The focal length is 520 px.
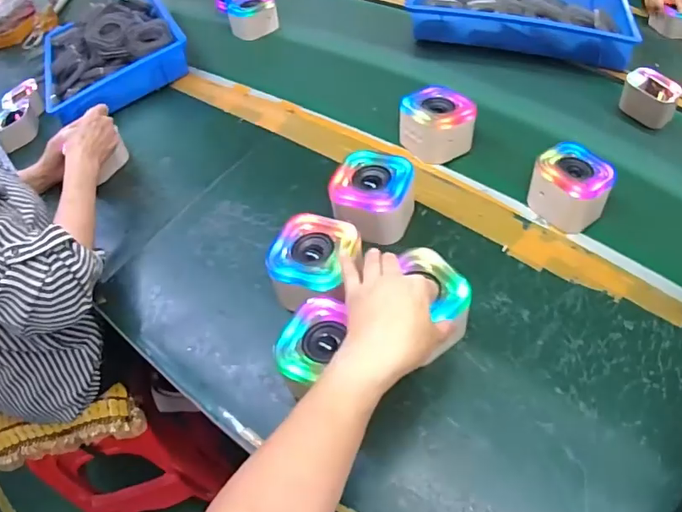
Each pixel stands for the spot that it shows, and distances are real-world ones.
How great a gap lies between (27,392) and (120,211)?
0.302 m

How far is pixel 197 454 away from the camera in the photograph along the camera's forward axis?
3.360 ft

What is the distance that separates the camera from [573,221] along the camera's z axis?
23.40 inches

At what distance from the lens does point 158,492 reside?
1004mm

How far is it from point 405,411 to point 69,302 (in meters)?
0.404

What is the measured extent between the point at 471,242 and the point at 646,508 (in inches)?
14.32

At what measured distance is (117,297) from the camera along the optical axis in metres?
0.630

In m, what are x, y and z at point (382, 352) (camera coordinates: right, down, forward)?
(0.031, 0.074, 0.393)

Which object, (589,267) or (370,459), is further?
(589,267)

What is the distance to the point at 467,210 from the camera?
64.3 centimetres

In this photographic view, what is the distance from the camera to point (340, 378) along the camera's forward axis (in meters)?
0.384

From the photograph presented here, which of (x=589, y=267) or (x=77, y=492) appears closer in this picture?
(x=589, y=267)

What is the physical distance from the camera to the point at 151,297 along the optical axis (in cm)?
61.9

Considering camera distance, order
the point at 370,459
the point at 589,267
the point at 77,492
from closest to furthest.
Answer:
the point at 370,459 → the point at 589,267 → the point at 77,492

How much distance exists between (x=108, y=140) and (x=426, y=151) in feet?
1.498

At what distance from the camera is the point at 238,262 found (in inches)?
24.88

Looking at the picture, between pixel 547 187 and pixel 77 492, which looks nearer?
pixel 547 187

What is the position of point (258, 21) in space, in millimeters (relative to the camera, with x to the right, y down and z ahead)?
(-173, -471, 968)

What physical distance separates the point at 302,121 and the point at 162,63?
1.081ft

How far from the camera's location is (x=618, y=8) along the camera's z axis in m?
0.865

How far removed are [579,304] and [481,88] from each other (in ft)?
1.469

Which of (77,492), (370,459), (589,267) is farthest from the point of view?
(77,492)

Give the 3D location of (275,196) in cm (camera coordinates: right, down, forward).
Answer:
(-8.9, -8.1, 70.0)
